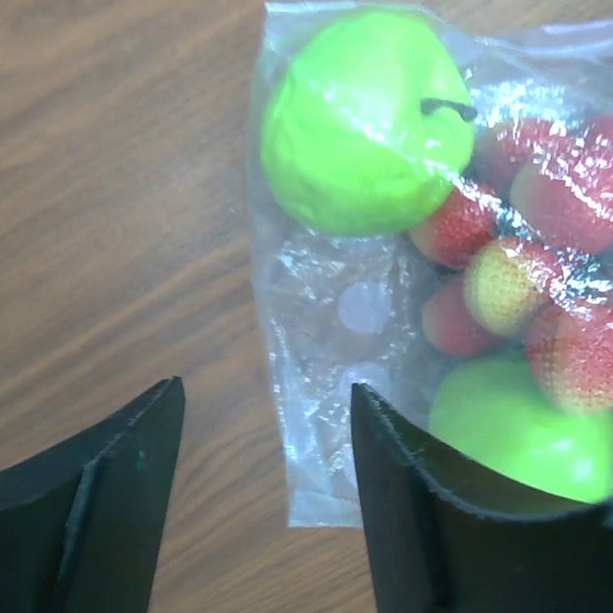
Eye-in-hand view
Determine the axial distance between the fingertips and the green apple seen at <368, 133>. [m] 0.067
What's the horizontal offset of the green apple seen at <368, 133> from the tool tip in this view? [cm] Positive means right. 3.3
